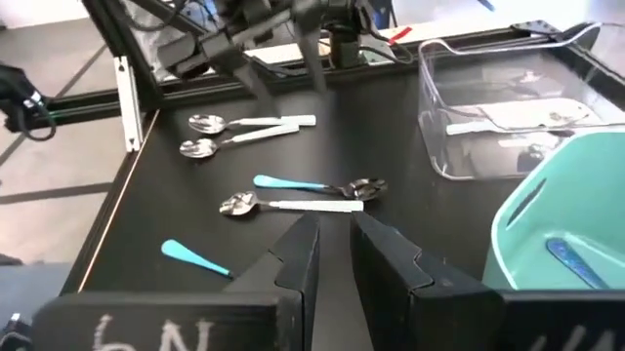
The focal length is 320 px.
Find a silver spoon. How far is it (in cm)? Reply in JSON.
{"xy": [241, 201], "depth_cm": 39.7}
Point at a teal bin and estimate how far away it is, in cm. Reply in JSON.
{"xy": [564, 205], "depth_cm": 29.1}
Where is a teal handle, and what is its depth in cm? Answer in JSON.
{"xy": [174, 250], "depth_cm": 36.3}
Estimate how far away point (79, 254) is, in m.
0.375
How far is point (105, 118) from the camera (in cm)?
59.4
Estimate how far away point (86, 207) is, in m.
1.651
